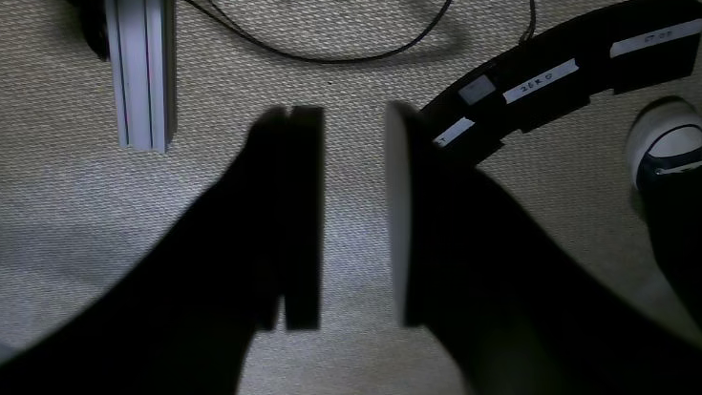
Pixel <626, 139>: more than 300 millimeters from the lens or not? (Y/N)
Y
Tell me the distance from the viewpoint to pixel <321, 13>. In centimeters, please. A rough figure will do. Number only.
59
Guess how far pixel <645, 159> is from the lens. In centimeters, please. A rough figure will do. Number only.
68
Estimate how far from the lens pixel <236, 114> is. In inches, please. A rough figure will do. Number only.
27
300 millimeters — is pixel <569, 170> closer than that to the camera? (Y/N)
N
